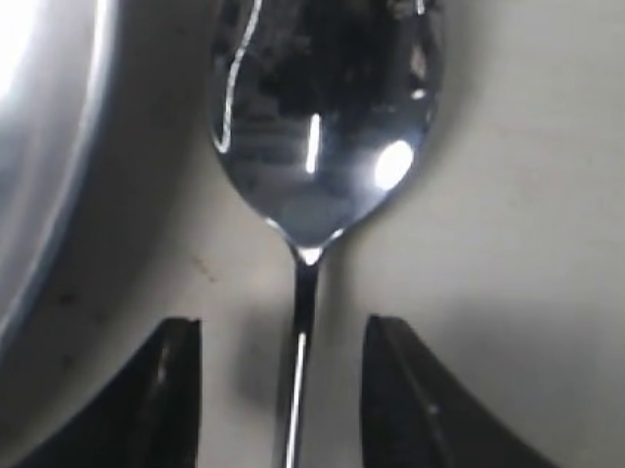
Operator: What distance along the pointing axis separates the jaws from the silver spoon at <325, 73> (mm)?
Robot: 6 mm.
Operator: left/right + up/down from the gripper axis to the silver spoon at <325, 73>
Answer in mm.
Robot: 6 mm to the right and 48 mm up.
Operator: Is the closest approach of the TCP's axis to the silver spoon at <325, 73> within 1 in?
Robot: No.
